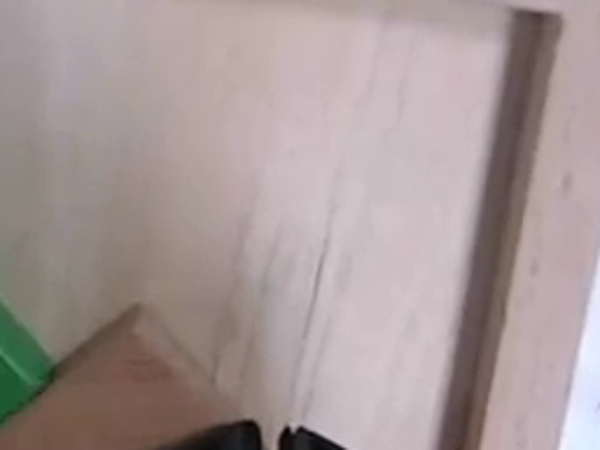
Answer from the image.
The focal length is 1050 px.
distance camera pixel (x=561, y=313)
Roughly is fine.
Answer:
Maybe 12 cm.
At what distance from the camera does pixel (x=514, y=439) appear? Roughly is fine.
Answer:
Somewhere near 12 cm.
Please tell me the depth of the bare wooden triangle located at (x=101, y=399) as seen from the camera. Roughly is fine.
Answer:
Estimated at 12 cm.
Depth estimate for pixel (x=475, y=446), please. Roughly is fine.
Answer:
Around 12 cm.
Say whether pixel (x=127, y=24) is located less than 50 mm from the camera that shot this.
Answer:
No
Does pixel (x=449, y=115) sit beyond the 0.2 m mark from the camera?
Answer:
No
